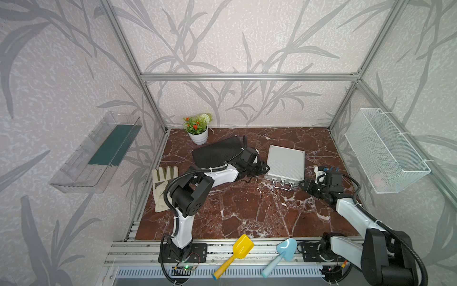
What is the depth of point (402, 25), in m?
0.731
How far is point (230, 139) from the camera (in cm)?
108.2
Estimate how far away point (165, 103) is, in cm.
111.4
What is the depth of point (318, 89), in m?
1.052
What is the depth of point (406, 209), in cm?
72.0
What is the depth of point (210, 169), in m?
0.567
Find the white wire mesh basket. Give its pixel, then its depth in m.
(391, 161), 0.639 m
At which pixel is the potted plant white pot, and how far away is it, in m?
(196, 126), 1.029 m
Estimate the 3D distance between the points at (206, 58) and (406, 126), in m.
0.949
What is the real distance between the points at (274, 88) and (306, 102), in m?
0.240
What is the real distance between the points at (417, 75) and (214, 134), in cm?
102.8
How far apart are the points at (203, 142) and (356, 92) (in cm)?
95.8
